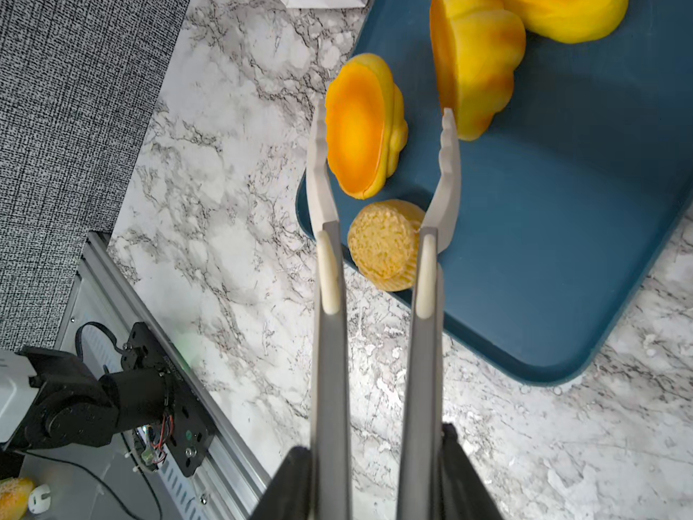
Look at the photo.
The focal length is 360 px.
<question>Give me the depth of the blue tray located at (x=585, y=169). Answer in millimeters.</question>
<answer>About 230 mm</answer>
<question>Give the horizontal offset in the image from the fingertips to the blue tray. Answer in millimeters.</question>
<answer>136 mm to the right</answer>
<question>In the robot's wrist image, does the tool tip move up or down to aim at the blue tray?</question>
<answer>Up</answer>
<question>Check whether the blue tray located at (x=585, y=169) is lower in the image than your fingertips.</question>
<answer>No</answer>
